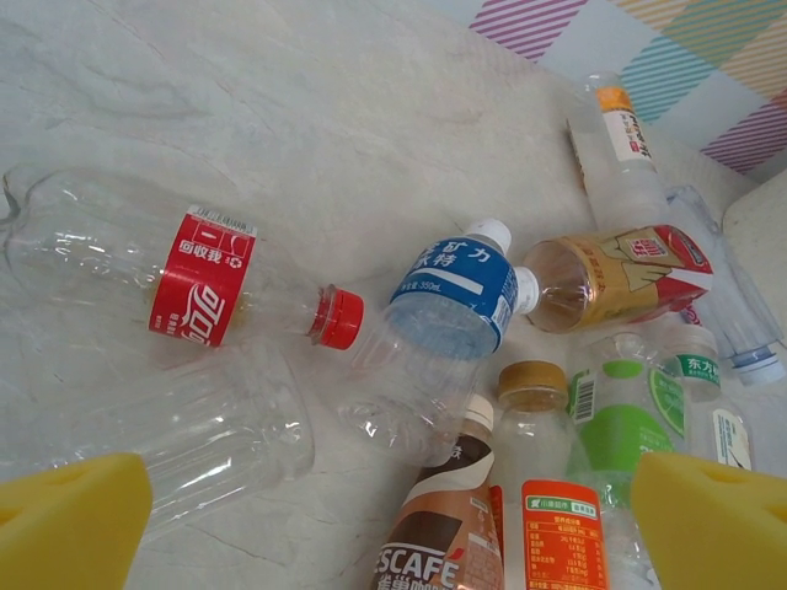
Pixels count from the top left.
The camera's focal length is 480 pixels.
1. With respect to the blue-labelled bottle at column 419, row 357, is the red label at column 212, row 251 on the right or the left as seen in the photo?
Left
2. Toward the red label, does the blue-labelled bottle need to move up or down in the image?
Up
